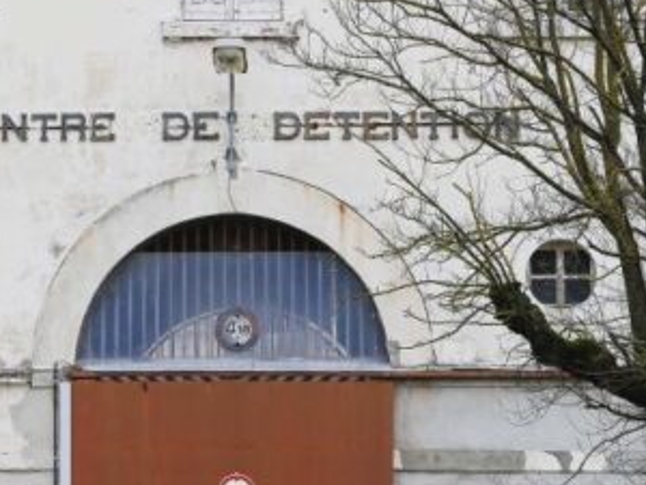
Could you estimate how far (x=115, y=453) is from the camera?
31.9 meters

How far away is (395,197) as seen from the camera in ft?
104

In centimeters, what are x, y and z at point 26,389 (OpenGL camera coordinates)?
(-279, -138, -3201)

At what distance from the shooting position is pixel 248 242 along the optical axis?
3253cm

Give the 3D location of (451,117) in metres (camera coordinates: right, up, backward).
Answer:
(1.01, 0.99, -26.92)

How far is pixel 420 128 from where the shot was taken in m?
32.0

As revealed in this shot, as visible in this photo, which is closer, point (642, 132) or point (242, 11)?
point (642, 132)

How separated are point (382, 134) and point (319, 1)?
4.57ft

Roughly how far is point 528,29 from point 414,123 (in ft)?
14.4

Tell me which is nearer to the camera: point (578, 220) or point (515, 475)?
point (578, 220)

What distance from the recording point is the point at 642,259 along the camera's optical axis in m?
26.7

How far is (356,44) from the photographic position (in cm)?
3111

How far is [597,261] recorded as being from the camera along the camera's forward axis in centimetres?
3169

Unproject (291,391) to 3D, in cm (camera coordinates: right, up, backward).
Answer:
(-29, -140, -3211)

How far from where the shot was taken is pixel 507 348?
31.9 metres

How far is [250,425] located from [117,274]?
1957 millimetres

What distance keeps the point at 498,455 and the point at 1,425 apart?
4.67 m

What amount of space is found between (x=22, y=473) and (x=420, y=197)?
5.88m

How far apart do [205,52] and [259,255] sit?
6.64ft

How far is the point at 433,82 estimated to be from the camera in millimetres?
31058

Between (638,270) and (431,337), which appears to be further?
(431,337)
